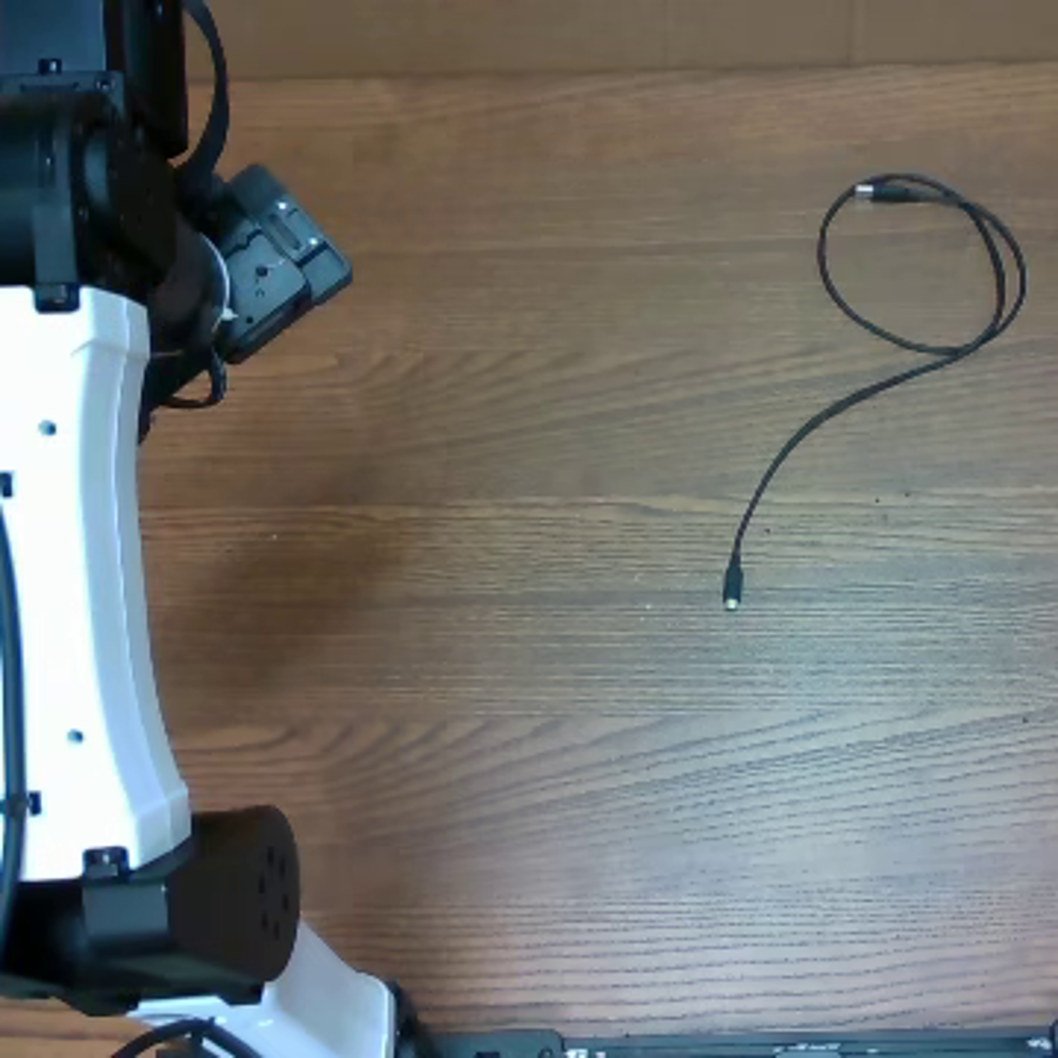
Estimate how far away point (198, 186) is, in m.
0.579
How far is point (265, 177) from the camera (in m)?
0.610
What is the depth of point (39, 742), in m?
0.397
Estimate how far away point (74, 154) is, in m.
0.396
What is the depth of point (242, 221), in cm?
58.1
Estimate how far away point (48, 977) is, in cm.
45.9
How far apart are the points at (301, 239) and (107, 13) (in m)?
0.151
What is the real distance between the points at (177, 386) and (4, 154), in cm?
18.7
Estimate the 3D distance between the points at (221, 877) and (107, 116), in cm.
24.5
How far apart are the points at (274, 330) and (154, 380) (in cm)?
5.5
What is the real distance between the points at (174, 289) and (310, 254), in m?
0.119
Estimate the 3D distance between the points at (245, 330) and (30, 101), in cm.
18.3
